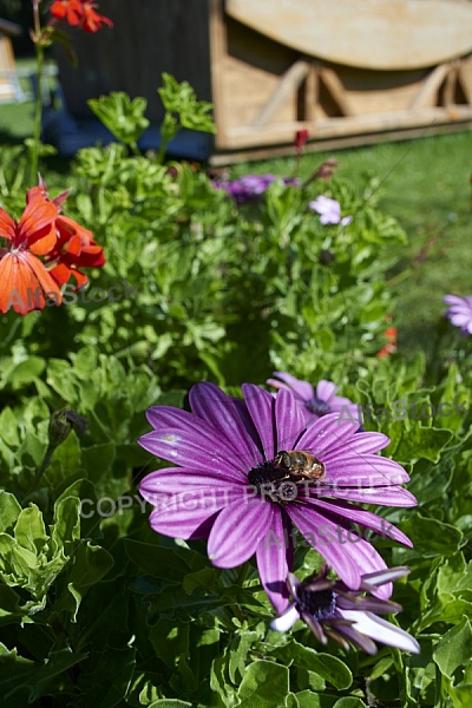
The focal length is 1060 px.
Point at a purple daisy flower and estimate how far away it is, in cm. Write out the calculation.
Location: (267, 486)
Edge pixels: (139, 441), (408, 541)
Span in pixels = √((408 − 139)² + (541 − 441)²) = 287 px
True span ≈ 6.5 cm
Depth = focal length × true span / span in pixels = 1060 × 6.5 / 287 = 24.0 cm
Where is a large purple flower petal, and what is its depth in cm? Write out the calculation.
Location: (192, 451)
Edge pixels: (143, 436), (241, 465)
Span in pixels = √((241 − 143)² + (465 − 436)²) = 102 px
True span ≈ 2.3 cm
Depth = focal length × true span / span in pixels = 1060 × 2.3 / 102 = 23.9 cm
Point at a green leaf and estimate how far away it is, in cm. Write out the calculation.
Location: (315, 663)
Edge pixels: (277, 647), (352, 680)
Span in pixels = √((352 − 277)² + (680 − 647)²) = 82 px
True span ≈ 2.1 cm
Depth = focal length × true span / span in pixels = 1060 × 2.1 / 82 = 27.1 cm
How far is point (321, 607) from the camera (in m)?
0.227
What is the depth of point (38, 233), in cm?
30.5
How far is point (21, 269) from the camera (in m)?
0.304
